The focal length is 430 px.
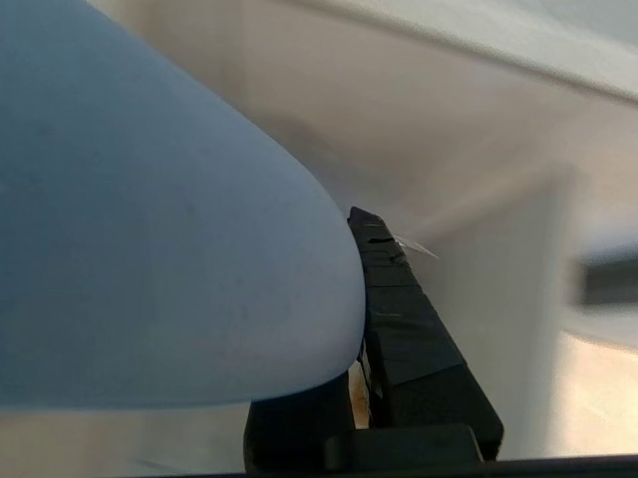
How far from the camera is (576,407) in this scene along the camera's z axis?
3.592ft

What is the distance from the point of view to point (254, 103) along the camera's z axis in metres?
0.504

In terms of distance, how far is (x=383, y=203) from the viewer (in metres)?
0.716

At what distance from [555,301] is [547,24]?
204mm

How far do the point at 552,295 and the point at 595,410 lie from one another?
0.998 metres

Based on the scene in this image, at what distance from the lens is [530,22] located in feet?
1.028

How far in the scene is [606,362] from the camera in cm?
112.4

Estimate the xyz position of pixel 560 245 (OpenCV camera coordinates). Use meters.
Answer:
(0.193, 0.006, 0.352)

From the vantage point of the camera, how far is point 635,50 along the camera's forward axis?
0.317m

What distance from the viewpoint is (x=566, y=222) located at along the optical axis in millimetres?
355

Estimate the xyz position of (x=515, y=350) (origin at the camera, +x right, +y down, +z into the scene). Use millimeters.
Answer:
(164, 93, 367)

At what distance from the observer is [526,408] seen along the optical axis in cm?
32.7

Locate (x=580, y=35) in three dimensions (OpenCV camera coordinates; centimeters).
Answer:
(18.6, -14.5, 31.6)

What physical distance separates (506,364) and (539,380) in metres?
0.048

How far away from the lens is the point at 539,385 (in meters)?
0.323

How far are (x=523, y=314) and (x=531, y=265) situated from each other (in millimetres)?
44
